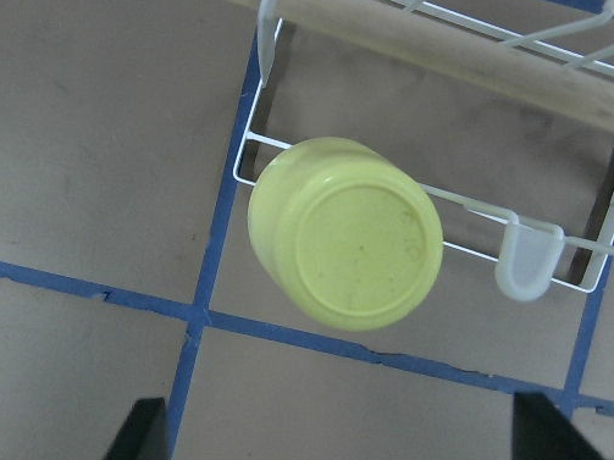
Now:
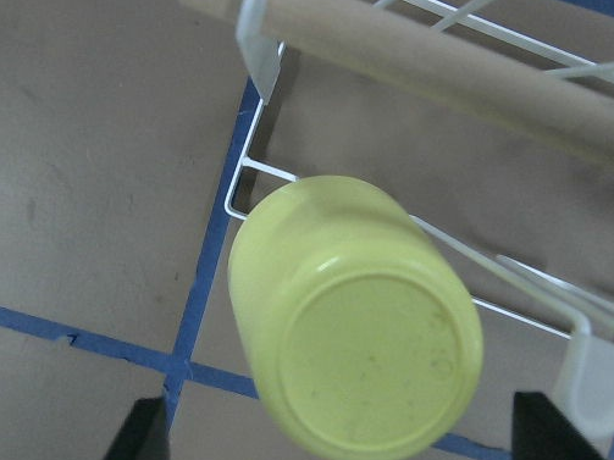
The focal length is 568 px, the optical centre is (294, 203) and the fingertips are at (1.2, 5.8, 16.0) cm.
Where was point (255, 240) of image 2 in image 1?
[268, 184]
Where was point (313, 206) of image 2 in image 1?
[312, 152]
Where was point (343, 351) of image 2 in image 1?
[340, 243]
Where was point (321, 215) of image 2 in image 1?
[319, 155]
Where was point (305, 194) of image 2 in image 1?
[306, 147]
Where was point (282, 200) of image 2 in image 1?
[287, 154]
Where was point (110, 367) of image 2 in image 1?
[139, 319]
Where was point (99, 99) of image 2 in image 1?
[121, 88]
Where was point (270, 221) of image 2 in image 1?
[280, 168]
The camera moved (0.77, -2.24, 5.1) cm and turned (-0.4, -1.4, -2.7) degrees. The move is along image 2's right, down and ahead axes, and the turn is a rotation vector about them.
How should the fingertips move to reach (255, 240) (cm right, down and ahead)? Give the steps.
In image 1: (268, 184)
Lens distortion: small
Corrected for the turn = (268, 184) rotated by (0.4, 1.4, 2.7) degrees = (283, 179)
Shift in y = 179 - 240 = -61 px
Pixels from centre = 179 - 203 = -24 px
Depth = (focal length * move down - pixels from centre * move ahead) / shift = (568 * (-2.24) - (-24) * 5.1) / (-61) = (-1272.32 - (-122.4)) / (-61) = -1149.92 / (-61) = 18.9 cm
Right of the camera = (x - centre x) * depth / focal length = (255 - 294) * 18.9 / 568 = -1.3 cm
Down from the camera = (y - centre y) * depth / focal length = (240 - 203) * 18.9 / 568 = 1.2 cm
From the fingertips = (right, down, depth) - fingertips = (-1.3, 1.2, 18.9) - (1.2, 5.8, 16.0) = (-2.5, -4.6, 2.9) cm
Between the fingers? no
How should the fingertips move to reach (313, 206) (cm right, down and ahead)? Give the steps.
In image 1: (312, 152)
Lens distortion: small
Corrected for the turn = (312, 152) rotated by (0.4, 1.4, 2.7) degrees = (328, 149)
Shift in y = 149 - 206 = -57 px
Pixels from centre = 149 - 203 = -54 px
Depth = (focal length * move down - pixels from centre * move ahead) / shift = (568 * (-2.24) - (-54) * 5.1) / (-57) = (-1272.32 - (-275.4)) / (-57) = -996.92 / (-57) = 17.5 cm
Right of the camera = (x - centre x) * depth / focal length = (313 - 294) * 17.5 / 568 = 0.6 cm
Down from the camera = (y - centre y) * depth / focal length = (206 - 203) * 17.5 / 568 = 0.1 cm
From the fingertips = (right, down, depth) - fingertips = (0.6, 0.1, 17.5) - (1.2, 5.8, 16.0) = (-0.6, -5.7, 1.5) cm
Between the fingers? no
